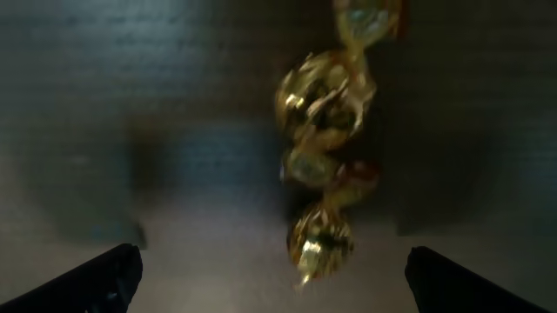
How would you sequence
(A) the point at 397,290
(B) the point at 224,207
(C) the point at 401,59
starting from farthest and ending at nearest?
(A) the point at 397,290
(B) the point at 224,207
(C) the point at 401,59

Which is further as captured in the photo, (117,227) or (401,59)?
(117,227)

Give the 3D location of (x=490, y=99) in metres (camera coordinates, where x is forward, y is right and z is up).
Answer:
(0.080, 0.060, 0.017)

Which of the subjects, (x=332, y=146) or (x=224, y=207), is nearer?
(x=332, y=146)

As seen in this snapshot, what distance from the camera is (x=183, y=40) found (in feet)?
0.22

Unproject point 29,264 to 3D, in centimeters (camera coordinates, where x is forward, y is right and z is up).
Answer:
(10.6, -9.2, -3.9)

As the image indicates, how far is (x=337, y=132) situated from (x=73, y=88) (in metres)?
0.07

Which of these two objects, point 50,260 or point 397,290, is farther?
point 397,290

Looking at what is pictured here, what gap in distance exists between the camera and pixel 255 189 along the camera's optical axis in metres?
0.09

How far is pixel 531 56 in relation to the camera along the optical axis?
74 millimetres

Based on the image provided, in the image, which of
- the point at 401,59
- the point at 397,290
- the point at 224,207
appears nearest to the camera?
the point at 401,59

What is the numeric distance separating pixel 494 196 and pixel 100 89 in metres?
0.13

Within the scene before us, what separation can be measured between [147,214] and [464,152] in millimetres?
105

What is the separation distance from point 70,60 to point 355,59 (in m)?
0.07

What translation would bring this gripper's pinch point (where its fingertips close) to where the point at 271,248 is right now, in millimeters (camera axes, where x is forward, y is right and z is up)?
(8, -2, -3)

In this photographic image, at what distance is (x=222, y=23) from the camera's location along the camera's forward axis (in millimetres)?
65

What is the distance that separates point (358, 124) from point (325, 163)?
14mm

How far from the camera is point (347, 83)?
0.07m

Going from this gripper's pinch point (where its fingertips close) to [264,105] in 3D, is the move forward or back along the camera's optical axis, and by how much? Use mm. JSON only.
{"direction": "back", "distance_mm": 22}

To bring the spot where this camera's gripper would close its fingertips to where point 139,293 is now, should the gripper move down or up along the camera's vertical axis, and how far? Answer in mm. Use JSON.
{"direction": "down", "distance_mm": 26}

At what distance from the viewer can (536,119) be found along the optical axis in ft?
0.28

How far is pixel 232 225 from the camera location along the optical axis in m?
0.10

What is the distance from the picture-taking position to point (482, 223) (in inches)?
4.22

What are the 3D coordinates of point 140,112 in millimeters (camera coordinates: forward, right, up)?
(76, -36, 12)

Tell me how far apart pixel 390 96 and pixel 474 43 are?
0.076 ft

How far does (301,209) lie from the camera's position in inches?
3.83

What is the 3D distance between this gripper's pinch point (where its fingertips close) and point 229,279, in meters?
0.03
